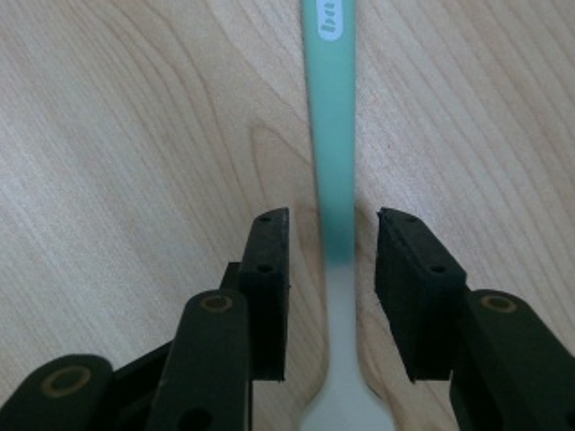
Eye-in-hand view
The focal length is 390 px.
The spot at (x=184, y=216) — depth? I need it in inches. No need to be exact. ~5 in.
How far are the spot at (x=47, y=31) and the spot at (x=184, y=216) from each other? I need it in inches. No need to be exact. ~3 in.
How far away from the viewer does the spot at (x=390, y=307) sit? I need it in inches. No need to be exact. ~3 in.
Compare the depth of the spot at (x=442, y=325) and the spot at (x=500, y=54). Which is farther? The spot at (x=500, y=54).
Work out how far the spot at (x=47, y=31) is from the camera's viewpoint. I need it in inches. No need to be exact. ~5 in.
